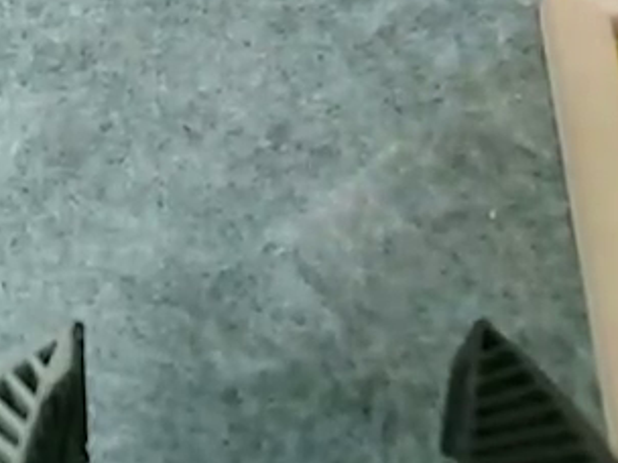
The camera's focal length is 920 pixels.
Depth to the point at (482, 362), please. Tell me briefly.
Estimated at 0.115 m.
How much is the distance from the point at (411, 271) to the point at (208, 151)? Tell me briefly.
Just about 0.044 m.
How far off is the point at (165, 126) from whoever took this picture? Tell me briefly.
Somewhere near 0.176 m.
